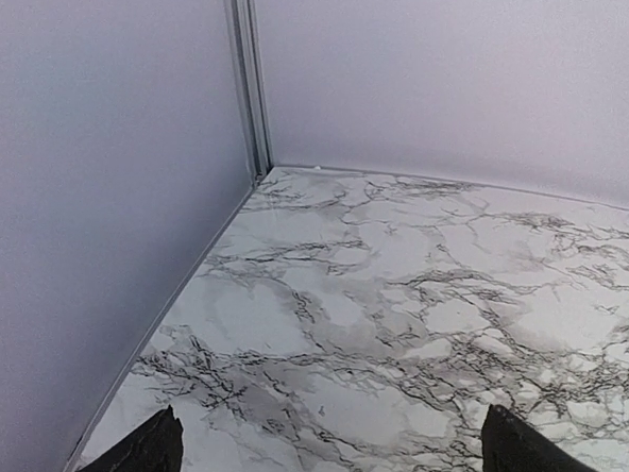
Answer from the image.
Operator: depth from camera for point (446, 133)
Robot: 0.473 m
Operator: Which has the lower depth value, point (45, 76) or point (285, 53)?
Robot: point (45, 76)
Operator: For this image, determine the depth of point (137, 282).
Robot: 0.338 m
